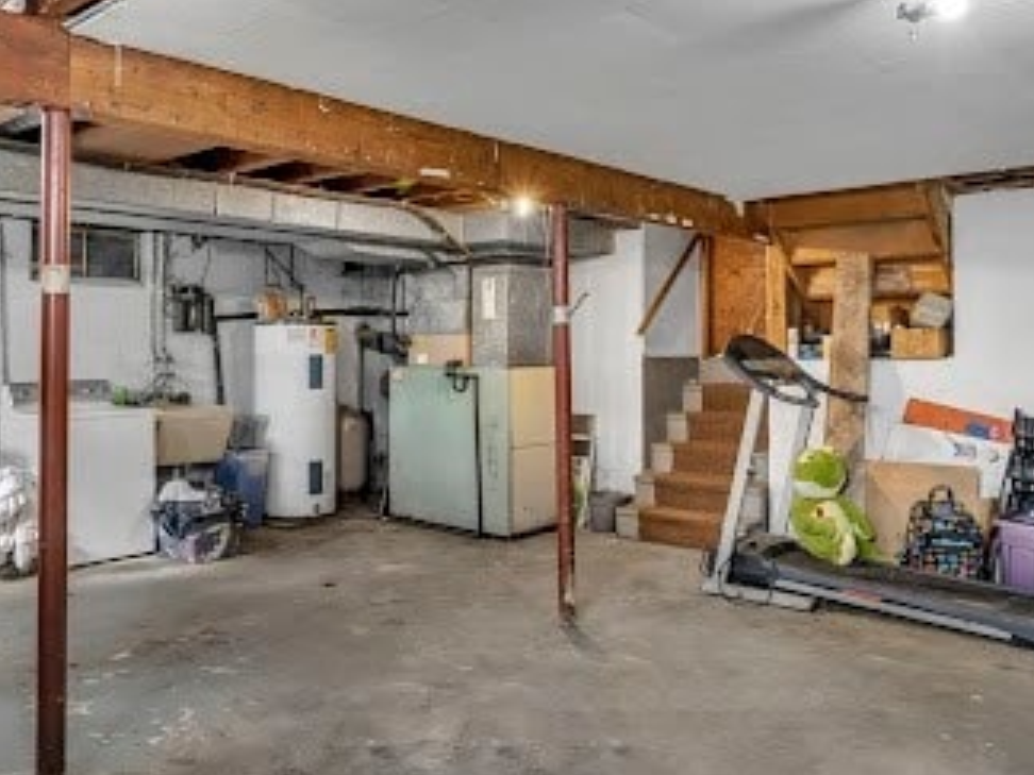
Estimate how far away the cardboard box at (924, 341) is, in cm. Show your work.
Edges: (890, 343), (950, 343)
True span ≈ 36.6 cm
Span in pixels = 950 - 890 = 60 px
Focal length ≈ 930 px
Depth = focal length · true span / span in pixels = 930 · 36.6 / 60 = 567.3 cm
